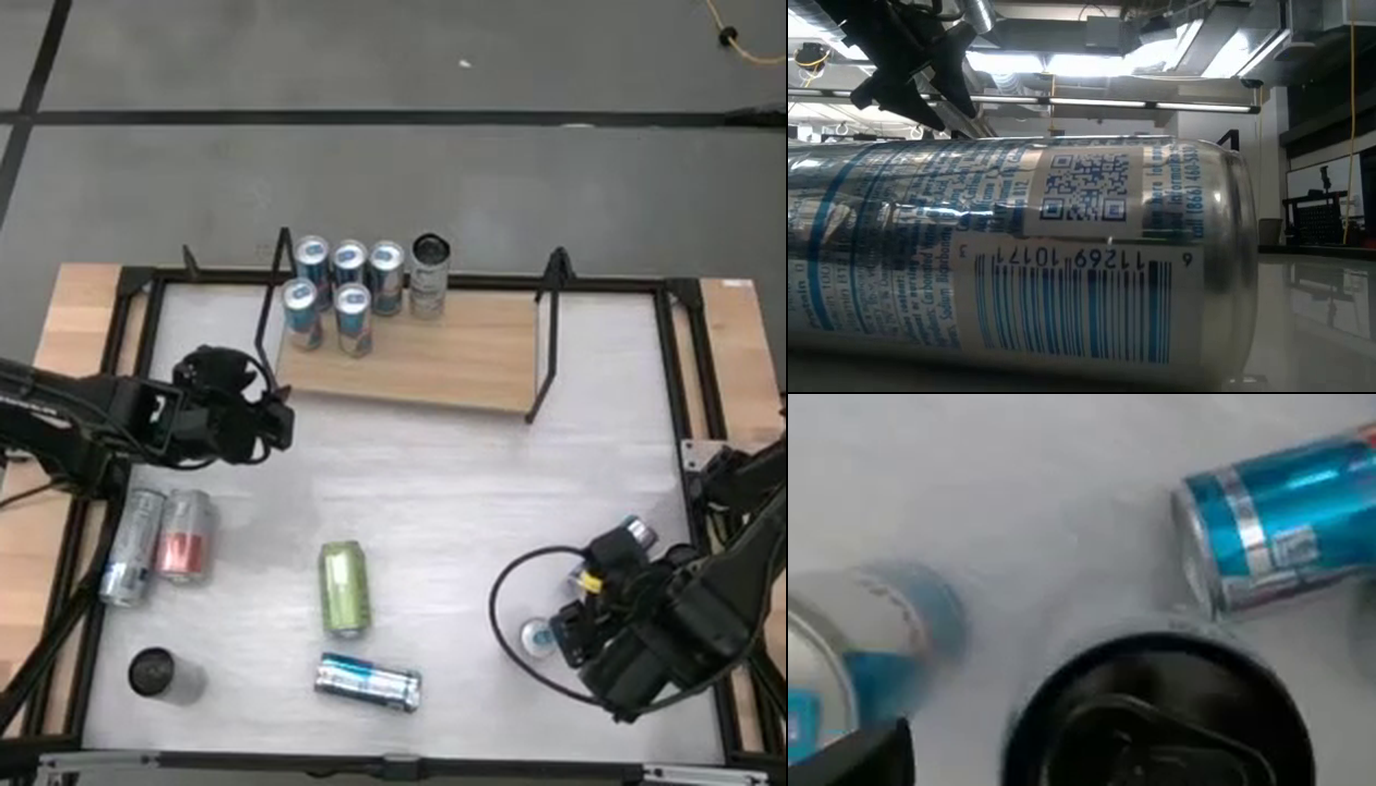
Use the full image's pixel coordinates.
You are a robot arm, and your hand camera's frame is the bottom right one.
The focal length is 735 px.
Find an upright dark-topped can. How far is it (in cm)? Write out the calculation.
Pixel: (1164, 774)
Opposite edges: (1003, 785), (1314, 785)
Size in pixels = 1314 - 1003 = 311 px
Actual size ~ 5.4 cm
Depth = focal length * actual size / size in pixels = 735 * 5.4 / 311 = 12.8 cm
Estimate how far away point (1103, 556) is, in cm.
28.1
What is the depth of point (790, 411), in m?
0.271
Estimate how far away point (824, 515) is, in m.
0.276
